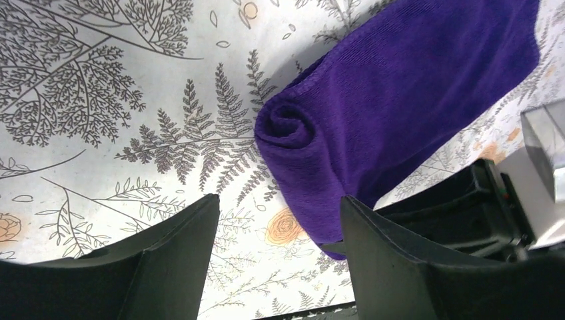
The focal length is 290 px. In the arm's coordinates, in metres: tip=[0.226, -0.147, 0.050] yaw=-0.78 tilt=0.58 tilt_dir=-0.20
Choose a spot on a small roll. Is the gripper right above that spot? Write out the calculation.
Small roll: at (287, 127)
Spot straight below the gripper: (244, 159)
Gap right in the picture ~ 0.023 m
Gap up in the picture ~ 0.024 m
Picture right, in the arm's axes = (cos(yaw), sin(yaw)) = (cos(-0.78), sin(-0.78)) = (0.711, -0.703)
Picture up, in the arm's axes = (-sin(yaw), cos(yaw)) = (0.703, 0.711)
Move = gap right * picture right + gap up * picture up = 0.023 * (0.711, -0.703) + 0.024 * (0.703, 0.711) = (0.033, 0.001) m
New position = tip + move = (0.226, -0.147) + (0.033, 0.001) = (0.259, -0.146) m
Distance to move = sqrt(0.033**2 + 0.001**2) = 0.033 m
Lined up (within 0.02 m)? 0.033 >= 0.02, so no
